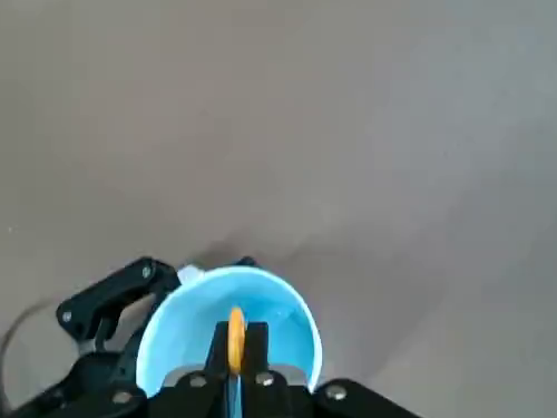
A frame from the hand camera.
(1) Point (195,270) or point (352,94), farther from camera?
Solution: Point (352,94)
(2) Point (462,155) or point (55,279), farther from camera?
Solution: Point (55,279)
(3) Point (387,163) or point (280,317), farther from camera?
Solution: Point (387,163)
